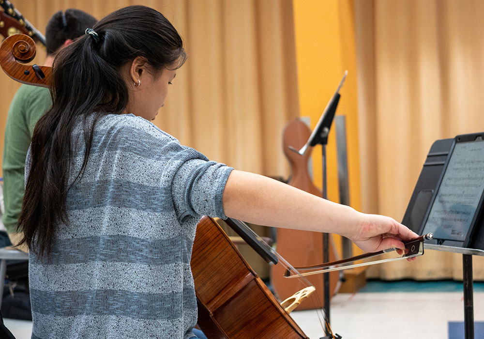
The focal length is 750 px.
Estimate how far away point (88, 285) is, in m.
1.53
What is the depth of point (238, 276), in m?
2.04
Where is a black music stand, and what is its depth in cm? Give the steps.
Pixel: (322, 140)
Edges: (325, 334), (347, 70)
Size in the image = √((347 − 325)² + (334 − 70)²) = 265 px
Real size ≈ 113.0 cm
Distance from the camera = focal length × real size / size in the image = 750 × 113.0 / 265 = 319.8 cm
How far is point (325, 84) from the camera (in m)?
4.48
